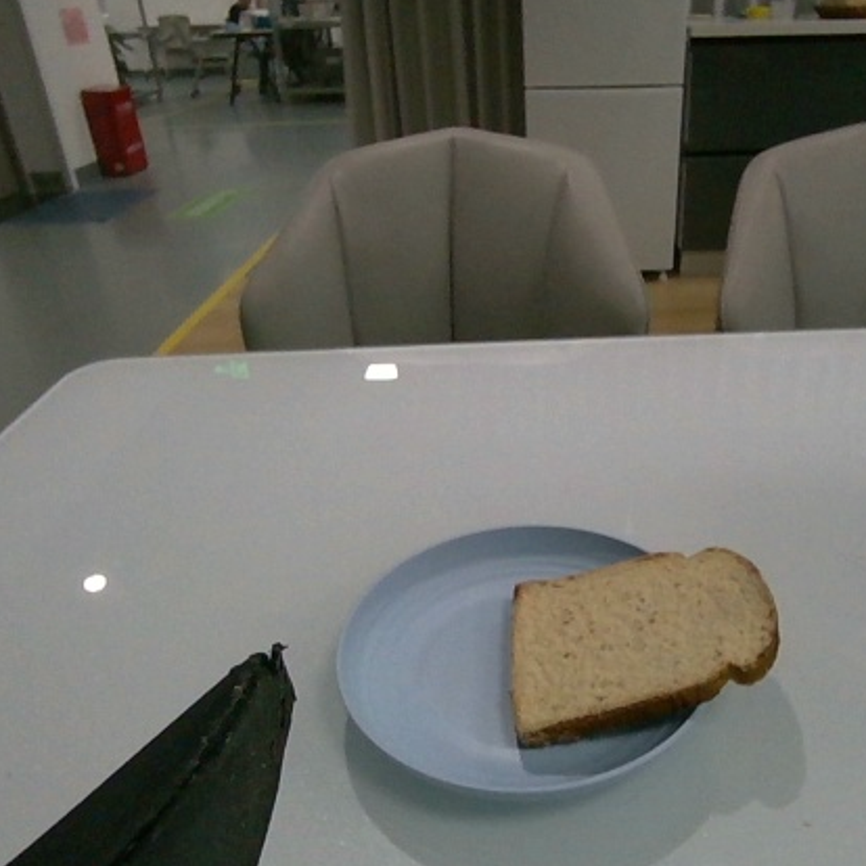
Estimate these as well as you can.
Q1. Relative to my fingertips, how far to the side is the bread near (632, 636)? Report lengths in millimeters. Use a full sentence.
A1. Measured sideways from the fingers, the position of the bread near (632, 636) is 45 mm right.

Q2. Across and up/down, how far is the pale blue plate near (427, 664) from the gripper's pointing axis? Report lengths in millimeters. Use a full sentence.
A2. The alignment correction needed for the pale blue plate near (427, 664) in the tool frame is 62 mm left and 249 mm down.

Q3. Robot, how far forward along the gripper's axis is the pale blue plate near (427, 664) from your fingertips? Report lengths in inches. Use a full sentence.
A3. Depth-wise, along the approach, the pale blue plate near (427, 664) lies in front of the fingers by 10.2 in.

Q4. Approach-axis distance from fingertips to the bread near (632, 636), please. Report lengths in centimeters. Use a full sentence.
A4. The forward distance from the fingertips along the tool axis to the bread near (632, 636) is 24.3 cm.

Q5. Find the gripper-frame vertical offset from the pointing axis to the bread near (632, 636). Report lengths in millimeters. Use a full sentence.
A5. The up/down offset of the bread near (632, 636) from the tool axis, in the gripper's own frame, is 216 mm down.

